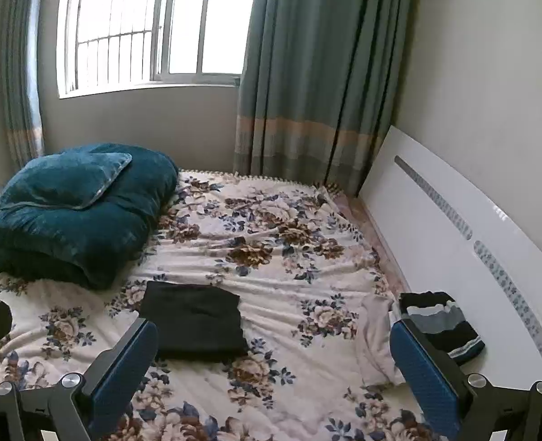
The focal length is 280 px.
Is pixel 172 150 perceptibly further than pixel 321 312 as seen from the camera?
Yes

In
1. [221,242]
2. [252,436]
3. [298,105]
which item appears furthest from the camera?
[298,105]

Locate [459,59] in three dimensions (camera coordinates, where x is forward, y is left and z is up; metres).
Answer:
(0.838, -0.795, 0.707)

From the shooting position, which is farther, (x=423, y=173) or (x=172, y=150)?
(x=172, y=150)

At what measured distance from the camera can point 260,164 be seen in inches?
65.52

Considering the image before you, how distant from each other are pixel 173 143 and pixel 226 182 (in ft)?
1.75

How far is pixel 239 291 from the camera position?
865 millimetres

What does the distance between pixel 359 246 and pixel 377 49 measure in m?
1.08

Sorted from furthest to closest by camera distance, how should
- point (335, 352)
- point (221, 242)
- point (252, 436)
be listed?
point (221, 242) → point (335, 352) → point (252, 436)

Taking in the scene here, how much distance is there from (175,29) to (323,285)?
172.1 centimetres

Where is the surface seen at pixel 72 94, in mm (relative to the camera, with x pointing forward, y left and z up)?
(1462, 1402, 925)

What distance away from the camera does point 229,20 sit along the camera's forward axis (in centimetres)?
137.7

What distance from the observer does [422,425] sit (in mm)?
512

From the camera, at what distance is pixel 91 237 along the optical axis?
2.361 ft

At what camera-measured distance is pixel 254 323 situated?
775 mm

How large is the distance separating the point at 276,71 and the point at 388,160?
76.9 cm

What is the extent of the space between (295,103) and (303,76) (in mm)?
165

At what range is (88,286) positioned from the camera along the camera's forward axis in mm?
762

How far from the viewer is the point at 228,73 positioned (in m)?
1.56

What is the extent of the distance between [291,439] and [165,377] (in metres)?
0.35

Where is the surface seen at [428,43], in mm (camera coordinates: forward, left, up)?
(1059, -801, 934)

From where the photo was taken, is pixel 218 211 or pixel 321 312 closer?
pixel 321 312

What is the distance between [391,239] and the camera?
1.22 metres
